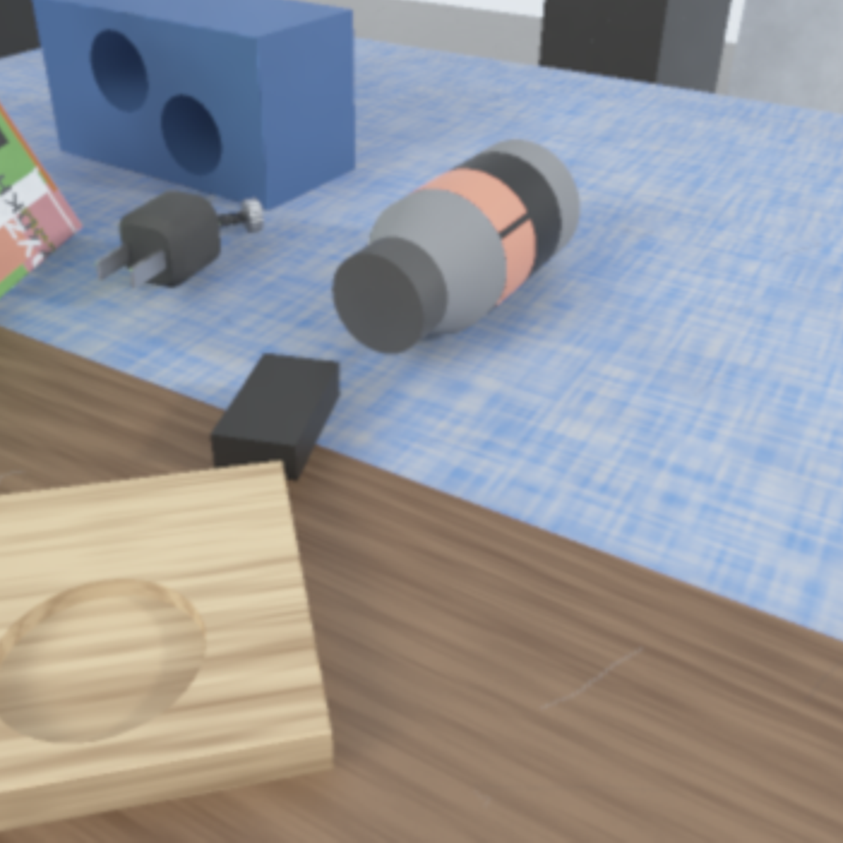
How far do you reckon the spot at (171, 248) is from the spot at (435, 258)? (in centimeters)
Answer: 9.2 cm.
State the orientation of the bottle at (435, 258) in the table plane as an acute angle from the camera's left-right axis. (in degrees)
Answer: 59°.
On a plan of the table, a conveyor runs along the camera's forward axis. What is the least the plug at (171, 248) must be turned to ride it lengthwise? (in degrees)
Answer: 21°.
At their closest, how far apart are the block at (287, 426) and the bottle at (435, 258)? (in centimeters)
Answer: 1.9 cm.
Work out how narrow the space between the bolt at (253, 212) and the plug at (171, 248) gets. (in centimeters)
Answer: 0.9 cm.
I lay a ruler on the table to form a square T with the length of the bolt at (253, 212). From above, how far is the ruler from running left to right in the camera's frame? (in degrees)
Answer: 61°.
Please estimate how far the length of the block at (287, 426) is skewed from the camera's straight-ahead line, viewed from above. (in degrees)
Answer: 10°.
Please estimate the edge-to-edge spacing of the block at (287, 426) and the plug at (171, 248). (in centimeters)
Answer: 6.3 cm.
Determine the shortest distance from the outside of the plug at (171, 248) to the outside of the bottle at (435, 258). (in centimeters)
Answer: 6.0 cm.
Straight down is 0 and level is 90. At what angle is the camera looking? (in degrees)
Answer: 55°.
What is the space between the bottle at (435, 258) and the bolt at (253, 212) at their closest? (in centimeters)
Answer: 6.6 cm.
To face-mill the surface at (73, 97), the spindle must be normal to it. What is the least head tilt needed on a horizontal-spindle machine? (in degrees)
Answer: 0°.
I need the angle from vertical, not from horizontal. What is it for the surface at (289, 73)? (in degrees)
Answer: 0°.
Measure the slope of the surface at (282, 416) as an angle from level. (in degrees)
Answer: 0°.
